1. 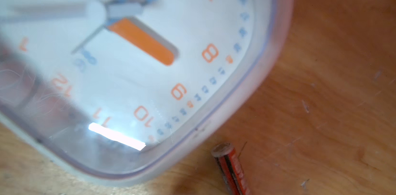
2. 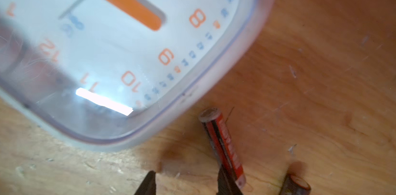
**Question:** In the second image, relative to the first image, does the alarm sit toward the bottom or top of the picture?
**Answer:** top

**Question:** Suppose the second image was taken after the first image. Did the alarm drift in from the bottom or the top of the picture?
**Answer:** the bottom

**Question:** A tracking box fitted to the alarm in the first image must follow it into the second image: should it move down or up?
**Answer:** up

